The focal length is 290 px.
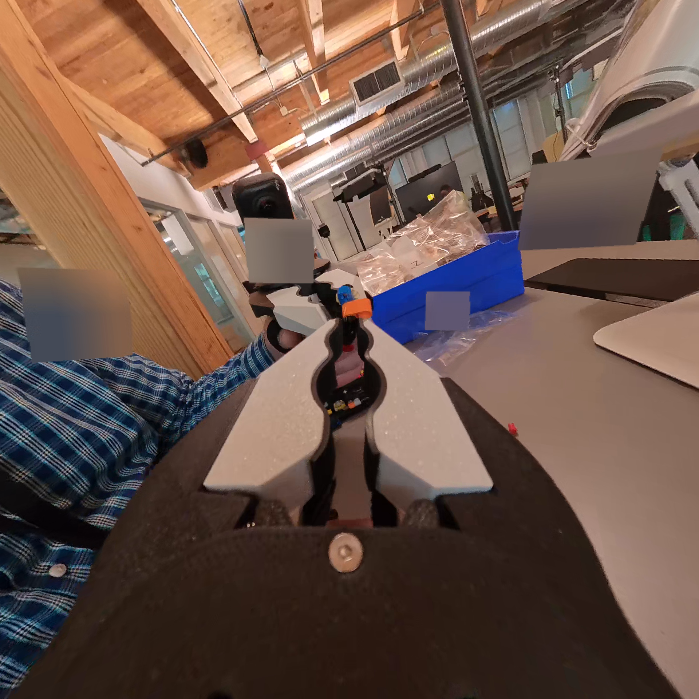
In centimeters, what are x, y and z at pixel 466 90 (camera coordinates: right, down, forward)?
(35.7, -78.7, 89.1)

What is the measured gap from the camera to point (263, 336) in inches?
13.66

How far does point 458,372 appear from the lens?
1.180ft

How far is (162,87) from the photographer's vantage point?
335.9 cm

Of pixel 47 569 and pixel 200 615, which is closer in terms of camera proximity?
pixel 200 615

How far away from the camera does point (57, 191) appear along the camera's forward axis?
631 mm

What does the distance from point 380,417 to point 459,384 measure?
0.284m

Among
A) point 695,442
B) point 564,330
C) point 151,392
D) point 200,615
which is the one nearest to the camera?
point 200,615

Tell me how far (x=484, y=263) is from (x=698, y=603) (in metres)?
0.426

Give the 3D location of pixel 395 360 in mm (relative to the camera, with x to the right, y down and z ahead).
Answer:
(16, 4, 103)

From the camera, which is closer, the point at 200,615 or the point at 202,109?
the point at 200,615

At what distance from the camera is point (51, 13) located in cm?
223.8

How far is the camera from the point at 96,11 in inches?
92.87

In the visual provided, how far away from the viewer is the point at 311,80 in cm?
421.5

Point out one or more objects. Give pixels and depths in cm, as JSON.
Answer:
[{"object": "assembly", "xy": [355, 308], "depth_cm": 14.7}]

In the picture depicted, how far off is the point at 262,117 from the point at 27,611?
588.5cm

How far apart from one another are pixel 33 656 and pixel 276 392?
11.37 inches

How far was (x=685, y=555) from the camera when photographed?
13.5cm
